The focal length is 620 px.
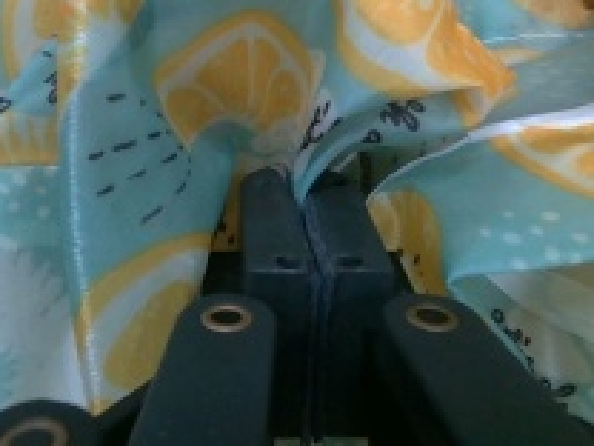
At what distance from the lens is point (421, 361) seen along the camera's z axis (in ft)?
0.220

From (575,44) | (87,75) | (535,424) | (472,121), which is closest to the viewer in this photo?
(535,424)

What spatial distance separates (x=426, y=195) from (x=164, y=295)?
4.4 centimetres

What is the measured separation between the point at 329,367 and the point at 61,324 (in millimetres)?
40

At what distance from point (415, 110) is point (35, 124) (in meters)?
0.057

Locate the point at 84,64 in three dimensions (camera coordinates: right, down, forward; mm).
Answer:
(-30, -22, 82)

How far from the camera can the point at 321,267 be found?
8.3cm

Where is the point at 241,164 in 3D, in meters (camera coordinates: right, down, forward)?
(-0.009, -0.009, 0.098)

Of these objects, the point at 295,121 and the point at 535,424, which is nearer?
the point at 535,424

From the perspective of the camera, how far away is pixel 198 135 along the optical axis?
3.51 inches

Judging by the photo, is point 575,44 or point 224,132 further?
point 575,44

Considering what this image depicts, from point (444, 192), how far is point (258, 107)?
3.2cm

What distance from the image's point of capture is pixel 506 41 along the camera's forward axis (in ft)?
0.405

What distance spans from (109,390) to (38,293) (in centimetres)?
1.8

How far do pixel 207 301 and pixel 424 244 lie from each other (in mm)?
39

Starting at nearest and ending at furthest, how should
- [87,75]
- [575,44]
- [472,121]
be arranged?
[87,75], [472,121], [575,44]

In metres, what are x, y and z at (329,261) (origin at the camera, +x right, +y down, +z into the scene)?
(0.004, 0.005, 0.082)

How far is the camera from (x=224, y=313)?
0.075 metres

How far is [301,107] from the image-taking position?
0.097 meters

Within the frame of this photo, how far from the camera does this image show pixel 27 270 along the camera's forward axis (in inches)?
3.38

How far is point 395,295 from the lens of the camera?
82 mm

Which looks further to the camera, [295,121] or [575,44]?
[575,44]

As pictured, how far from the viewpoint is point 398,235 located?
0.107m
